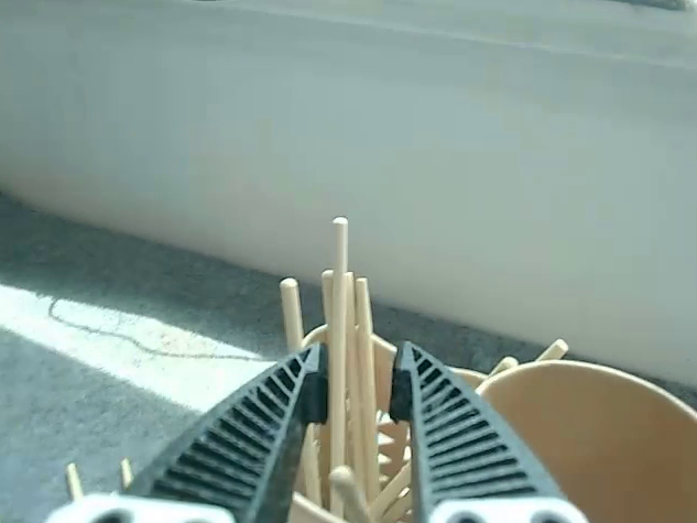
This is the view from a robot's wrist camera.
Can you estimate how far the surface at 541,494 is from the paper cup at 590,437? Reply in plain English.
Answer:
About 10 cm.
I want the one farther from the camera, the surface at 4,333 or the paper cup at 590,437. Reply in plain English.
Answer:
The surface at 4,333 is the farther one.
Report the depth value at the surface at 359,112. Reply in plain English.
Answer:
Estimated at 38 cm.
